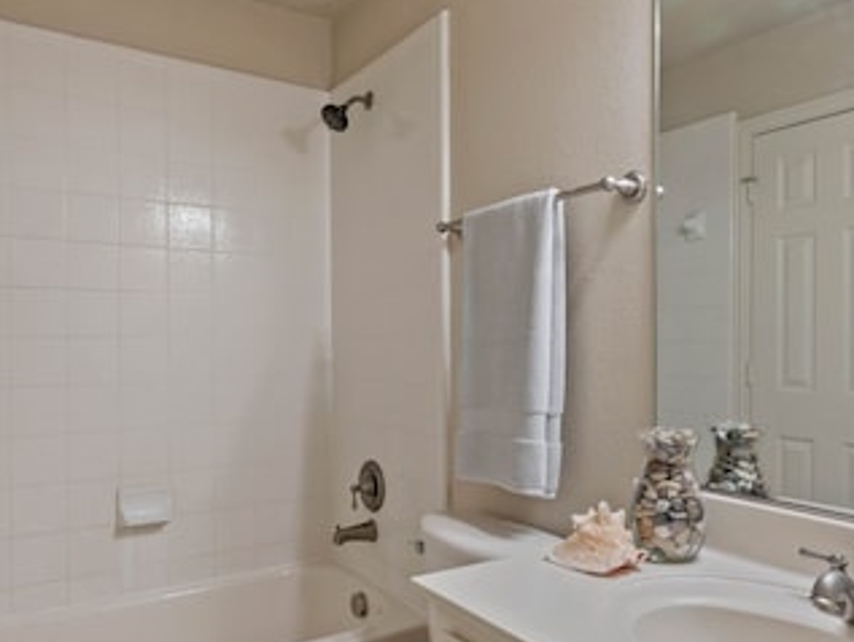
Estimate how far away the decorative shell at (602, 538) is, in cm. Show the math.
Endpoints: (551, 553), (641, 553)
Physical span ≈ 14.7 cm
Apparent span = 641 - 551 = 90 px
Focal length ≈ 670 px
Distance from the camera = focal length · physical span / apparent span = 670 · 14.7 / 90 = 109.4 cm
